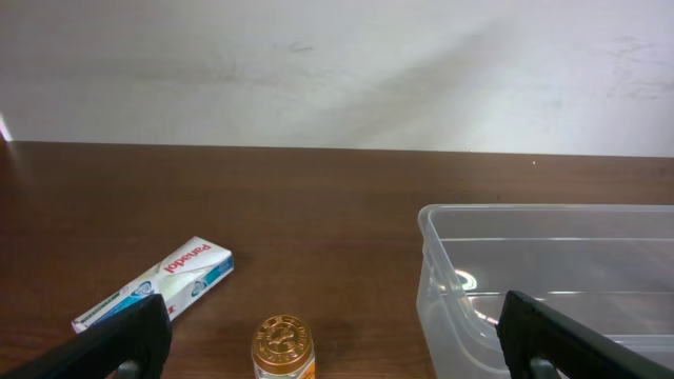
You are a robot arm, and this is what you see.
How far sideways must you move the gripper to be aligned with the container at pixel (583, 256)? I need it in m. Number only. Use signs: + is right.
Answer:
+0.227
The toothpaste box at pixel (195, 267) within 0.1m of the fingers' ends?
Answer:
no
In the wrist camera, up or down from the end effector centerline, how far is the small jar? I need it in m. Number only. Positive means up.
Answer:
-0.117
